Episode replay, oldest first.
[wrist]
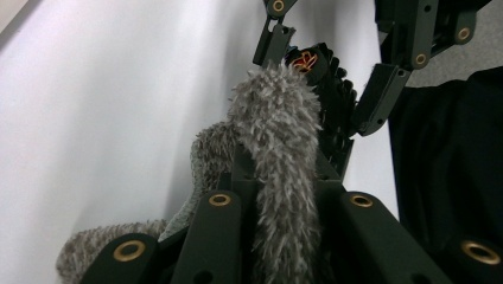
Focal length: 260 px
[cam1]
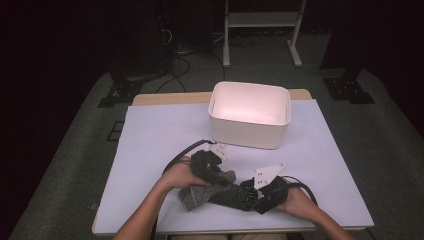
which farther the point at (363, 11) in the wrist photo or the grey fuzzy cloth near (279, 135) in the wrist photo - the point at (363, 11) in the wrist photo
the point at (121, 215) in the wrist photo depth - 148 mm
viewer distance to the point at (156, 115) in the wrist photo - 170 mm
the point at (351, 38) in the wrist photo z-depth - 225 mm
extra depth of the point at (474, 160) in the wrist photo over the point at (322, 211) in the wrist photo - 172 mm
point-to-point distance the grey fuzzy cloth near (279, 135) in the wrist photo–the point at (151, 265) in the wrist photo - 47 mm
